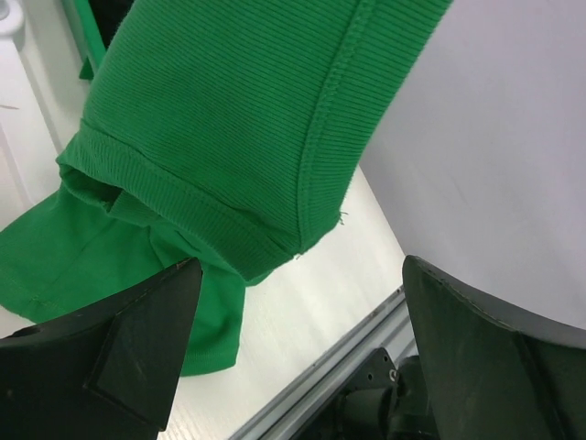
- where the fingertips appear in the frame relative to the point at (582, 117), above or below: below
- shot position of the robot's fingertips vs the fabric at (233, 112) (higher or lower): lower
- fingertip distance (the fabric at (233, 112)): 2.7 inches
